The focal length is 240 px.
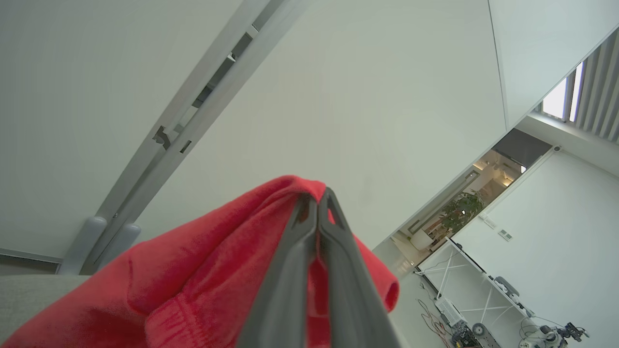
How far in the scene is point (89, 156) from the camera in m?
0.441

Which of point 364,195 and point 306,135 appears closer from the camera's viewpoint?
point 306,135

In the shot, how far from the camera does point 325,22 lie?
0.463 meters

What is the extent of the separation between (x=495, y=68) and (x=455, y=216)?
4.040m

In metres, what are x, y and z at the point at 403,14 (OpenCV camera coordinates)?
(0.206, -0.348, 0.510)

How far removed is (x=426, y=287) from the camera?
11.108 feet

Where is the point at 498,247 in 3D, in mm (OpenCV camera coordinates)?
(2415, 955, 2956)

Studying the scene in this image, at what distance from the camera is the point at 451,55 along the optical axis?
2.062ft

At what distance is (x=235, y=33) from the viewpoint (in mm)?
421

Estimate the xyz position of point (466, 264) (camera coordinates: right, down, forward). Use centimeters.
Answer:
(211.2, 122.7, 313.4)

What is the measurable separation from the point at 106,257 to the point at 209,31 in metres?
0.579

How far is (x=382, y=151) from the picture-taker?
2.480 ft

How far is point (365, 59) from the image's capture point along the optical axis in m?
0.544

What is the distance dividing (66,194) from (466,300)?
3825 millimetres

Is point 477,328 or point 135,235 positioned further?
point 477,328

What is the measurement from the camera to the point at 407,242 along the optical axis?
445.4 cm

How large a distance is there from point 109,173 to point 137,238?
0.647 feet

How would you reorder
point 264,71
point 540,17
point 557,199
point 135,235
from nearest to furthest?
point 264,71
point 135,235
point 540,17
point 557,199

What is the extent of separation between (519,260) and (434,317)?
121.9cm

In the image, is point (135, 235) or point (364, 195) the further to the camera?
point (364, 195)

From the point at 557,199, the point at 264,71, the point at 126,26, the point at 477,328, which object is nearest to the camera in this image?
the point at 126,26

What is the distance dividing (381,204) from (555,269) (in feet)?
9.666

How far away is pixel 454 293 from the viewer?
3.062m
